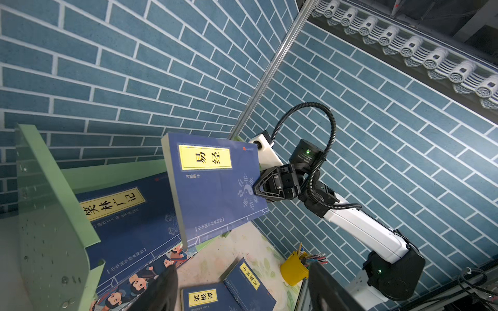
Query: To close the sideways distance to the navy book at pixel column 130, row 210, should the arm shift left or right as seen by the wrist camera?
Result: Left
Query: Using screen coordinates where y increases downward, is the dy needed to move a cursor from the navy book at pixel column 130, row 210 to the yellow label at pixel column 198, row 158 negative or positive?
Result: Negative
